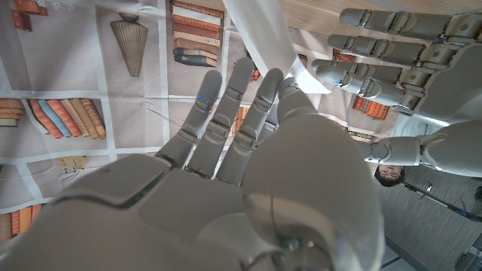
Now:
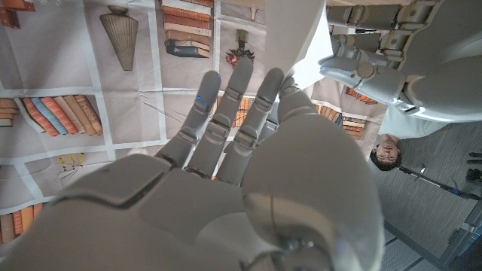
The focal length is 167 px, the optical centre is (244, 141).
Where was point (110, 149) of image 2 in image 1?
[112, 153]
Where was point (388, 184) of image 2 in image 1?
[392, 200]
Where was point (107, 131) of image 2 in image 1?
[110, 135]
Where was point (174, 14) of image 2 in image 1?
[184, 23]
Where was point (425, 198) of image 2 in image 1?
[431, 217]
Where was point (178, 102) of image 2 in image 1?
[183, 109]
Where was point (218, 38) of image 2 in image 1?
[227, 48]
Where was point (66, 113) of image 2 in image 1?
[71, 116]
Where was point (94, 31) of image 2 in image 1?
[104, 36]
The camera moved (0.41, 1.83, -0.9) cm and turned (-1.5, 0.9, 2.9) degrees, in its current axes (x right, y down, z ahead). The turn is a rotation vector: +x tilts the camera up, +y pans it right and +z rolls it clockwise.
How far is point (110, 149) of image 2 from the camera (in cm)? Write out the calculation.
Same point in image 1: (112, 153)
Lens distortion: small
Corrected for the turn = (112, 153) rotated by (1.5, -0.9, -2.9) degrees = (109, 156)
Parallax in y = 156 − 149 = 7 px, too small to triangulate
Depth by eye ≈ 51.8 cm
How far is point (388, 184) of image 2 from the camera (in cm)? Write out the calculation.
Same point in image 1: (392, 200)
Lens distortion: small
Corrected for the turn = (392, 200) rotated by (1.5, -0.9, -2.9) degrees = (389, 187)
Parallax in y = 187 − 184 = 3 px, too small to triangulate
Depth by eye ≈ 169.7 cm
